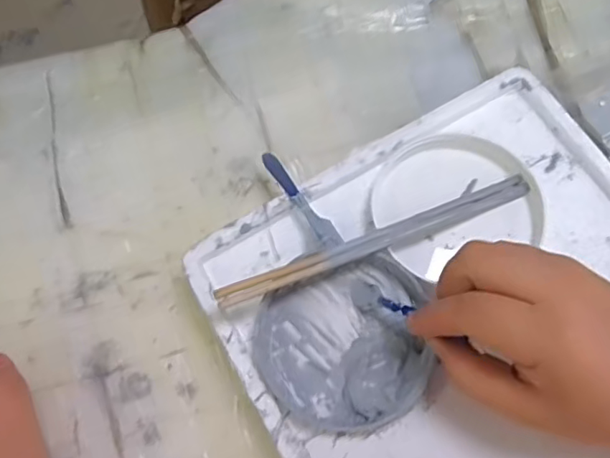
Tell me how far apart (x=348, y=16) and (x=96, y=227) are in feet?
0.779

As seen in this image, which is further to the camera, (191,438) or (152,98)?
(152,98)

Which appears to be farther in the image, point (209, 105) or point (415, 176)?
point (209, 105)

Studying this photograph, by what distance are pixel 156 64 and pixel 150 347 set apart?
211mm

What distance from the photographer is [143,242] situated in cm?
38.2

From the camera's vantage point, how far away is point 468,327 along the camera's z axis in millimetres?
253

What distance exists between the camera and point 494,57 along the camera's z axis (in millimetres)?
408

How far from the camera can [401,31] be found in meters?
0.423

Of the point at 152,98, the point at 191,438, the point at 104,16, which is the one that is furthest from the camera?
the point at 104,16

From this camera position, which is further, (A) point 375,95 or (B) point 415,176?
(A) point 375,95

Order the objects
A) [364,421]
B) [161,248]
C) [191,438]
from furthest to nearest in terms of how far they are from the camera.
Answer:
[161,248] → [191,438] → [364,421]

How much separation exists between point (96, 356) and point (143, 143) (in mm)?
149

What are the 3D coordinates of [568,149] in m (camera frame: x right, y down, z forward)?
(0.166, -0.050, 0.360)

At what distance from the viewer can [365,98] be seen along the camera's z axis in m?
0.405

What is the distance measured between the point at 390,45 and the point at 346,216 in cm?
14.7

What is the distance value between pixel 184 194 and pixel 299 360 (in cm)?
14.3

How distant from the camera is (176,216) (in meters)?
0.386

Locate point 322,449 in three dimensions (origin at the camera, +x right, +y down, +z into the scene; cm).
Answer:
(0.9, 11.8, 30.6)

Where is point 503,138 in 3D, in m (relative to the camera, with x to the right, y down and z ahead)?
(0.127, -0.058, 0.368)

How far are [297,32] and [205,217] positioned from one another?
156 millimetres

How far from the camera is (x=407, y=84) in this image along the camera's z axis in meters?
0.410

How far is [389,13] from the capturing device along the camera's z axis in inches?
16.85

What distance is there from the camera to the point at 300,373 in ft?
1.049
